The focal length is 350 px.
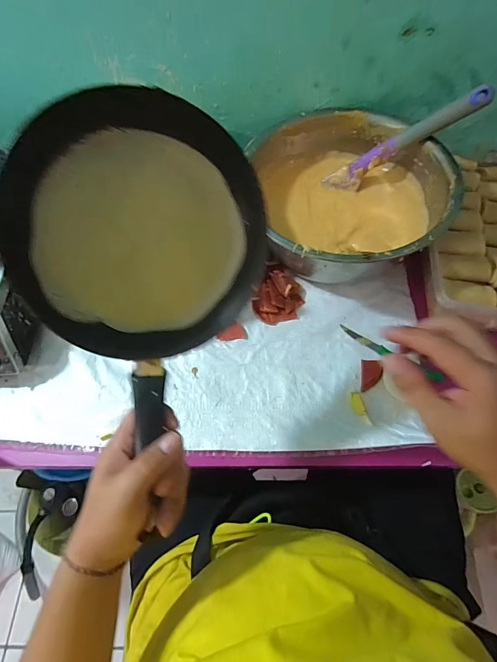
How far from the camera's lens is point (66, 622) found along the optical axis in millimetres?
287

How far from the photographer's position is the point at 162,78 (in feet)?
1.790

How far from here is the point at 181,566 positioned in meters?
0.433

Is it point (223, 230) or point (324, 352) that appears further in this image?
point (324, 352)

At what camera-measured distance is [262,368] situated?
0.505 metres

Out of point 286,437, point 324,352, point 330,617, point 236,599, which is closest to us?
point 330,617

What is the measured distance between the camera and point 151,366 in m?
0.327

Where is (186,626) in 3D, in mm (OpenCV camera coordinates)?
(-54, 259, 310)

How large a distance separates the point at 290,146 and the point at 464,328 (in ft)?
1.522

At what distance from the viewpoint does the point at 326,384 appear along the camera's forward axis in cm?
48.7

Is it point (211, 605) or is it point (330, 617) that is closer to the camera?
point (330, 617)

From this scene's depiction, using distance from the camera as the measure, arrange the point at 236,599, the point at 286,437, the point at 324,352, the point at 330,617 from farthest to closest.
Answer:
the point at 324,352 > the point at 286,437 > the point at 236,599 > the point at 330,617

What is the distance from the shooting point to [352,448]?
43.4cm

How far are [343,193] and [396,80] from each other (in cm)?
17.9

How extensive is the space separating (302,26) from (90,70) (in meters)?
0.315

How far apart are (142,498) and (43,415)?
0.892ft

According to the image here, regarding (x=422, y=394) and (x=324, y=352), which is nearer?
(x=422, y=394)

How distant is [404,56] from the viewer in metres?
0.522

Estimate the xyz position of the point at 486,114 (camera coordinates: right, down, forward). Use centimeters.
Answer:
(39.7, -36.1, 59.2)

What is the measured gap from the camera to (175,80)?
54.9cm

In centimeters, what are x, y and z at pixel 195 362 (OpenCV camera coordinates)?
(-7.6, 4.6, 51.2)

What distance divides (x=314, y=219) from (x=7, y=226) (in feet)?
1.399

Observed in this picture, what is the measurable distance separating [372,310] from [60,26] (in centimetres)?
59.8
